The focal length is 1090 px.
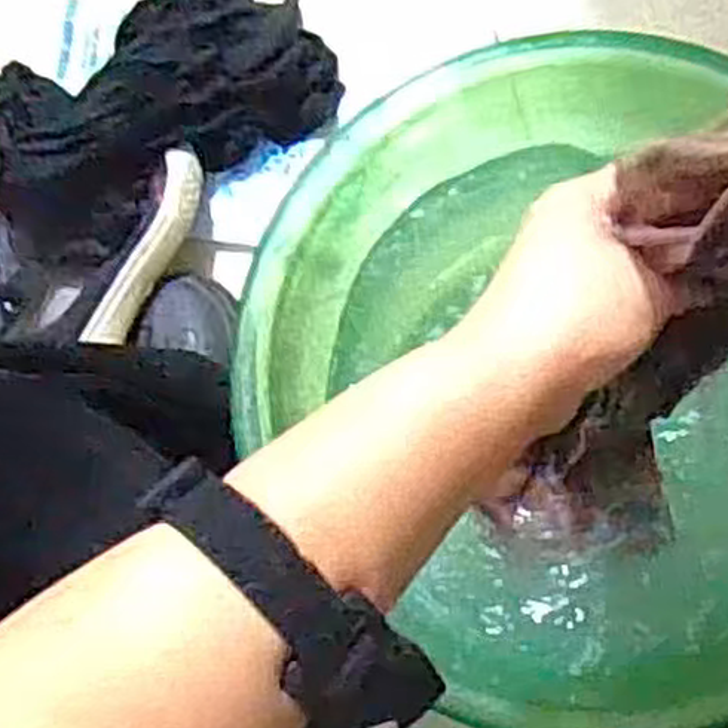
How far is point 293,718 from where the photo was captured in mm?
309

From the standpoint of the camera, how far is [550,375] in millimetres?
341

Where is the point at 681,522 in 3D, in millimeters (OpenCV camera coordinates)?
(179, 89, 602)

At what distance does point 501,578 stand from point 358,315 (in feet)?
0.581

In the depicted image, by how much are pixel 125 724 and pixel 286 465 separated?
0.084 metres

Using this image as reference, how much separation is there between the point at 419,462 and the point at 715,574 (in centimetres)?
33.7

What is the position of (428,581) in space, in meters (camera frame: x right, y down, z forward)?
(0.036, 0.122, 0.604)

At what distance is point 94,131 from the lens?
2.555ft

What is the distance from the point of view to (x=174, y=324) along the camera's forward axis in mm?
764

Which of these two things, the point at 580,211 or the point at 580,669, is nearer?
the point at 580,211

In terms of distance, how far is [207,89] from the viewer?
800 millimetres

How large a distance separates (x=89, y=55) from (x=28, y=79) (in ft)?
0.164

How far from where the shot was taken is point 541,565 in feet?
1.982

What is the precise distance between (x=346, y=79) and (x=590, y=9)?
0.628 ft

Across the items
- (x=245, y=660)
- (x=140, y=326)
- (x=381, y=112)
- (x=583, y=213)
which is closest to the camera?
(x=245, y=660)

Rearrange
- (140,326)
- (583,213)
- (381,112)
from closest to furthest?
1. (583,213)
2. (381,112)
3. (140,326)

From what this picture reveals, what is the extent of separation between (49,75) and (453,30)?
0.310m

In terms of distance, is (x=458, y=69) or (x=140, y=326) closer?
(x=458, y=69)

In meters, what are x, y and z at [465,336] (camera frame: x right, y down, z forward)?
(0.033, -0.009, 0.349)

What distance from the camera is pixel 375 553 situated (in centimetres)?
31.6

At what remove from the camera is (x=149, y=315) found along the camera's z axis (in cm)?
76.3

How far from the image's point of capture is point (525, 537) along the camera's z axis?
60.9cm
